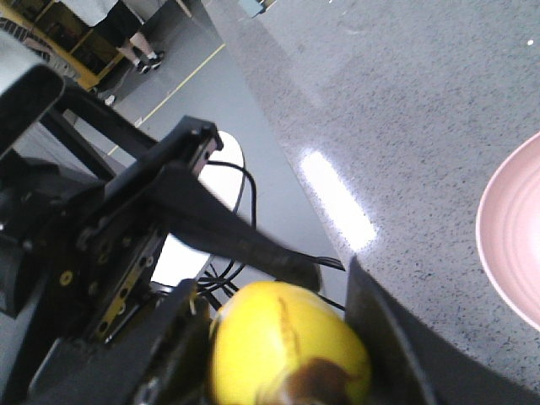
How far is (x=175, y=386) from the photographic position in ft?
0.226

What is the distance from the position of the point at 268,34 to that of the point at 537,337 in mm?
753

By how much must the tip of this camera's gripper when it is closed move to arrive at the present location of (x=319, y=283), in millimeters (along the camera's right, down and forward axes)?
(21, 9, 72)

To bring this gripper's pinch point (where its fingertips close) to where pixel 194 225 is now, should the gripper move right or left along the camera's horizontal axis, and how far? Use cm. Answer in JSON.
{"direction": "left", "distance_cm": 3.6}

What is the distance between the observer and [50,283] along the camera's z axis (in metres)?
0.154

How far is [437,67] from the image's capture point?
0.495 metres

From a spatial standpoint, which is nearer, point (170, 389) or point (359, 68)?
point (170, 389)

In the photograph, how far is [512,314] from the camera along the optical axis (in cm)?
29.9

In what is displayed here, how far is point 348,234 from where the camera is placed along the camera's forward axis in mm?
437

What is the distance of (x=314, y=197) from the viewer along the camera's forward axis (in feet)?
1.648

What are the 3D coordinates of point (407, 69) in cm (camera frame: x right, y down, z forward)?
(17.7, -15.5, 52.7)

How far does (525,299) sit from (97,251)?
0.274m

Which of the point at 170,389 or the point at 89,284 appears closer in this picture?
the point at 170,389

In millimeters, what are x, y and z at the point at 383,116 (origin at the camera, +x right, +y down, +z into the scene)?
(141, -92, 505)

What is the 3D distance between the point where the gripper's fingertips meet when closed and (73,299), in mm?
93

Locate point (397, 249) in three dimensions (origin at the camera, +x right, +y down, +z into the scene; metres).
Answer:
(0.122, 0.053, 0.389)

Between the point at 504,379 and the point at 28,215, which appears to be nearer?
the point at 504,379

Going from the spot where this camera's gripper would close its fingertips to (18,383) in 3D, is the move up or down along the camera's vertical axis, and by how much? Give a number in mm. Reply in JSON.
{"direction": "down", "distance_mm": 37}

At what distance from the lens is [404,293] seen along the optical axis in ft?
1.183

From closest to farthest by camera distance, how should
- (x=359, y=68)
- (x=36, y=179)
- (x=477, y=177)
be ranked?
1. (x=36, y=179)
2. (x=477, y=177)
3. (x=359, y=68)

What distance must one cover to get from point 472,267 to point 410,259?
5.3cm

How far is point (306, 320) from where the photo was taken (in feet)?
0.283

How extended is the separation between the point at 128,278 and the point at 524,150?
0.316 meters

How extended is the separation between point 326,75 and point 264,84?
0.149 m

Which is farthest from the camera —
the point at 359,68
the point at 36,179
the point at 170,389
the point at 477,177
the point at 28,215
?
the point at 359,68

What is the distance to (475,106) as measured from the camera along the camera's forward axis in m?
0.426

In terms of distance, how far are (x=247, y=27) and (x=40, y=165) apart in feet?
2.892
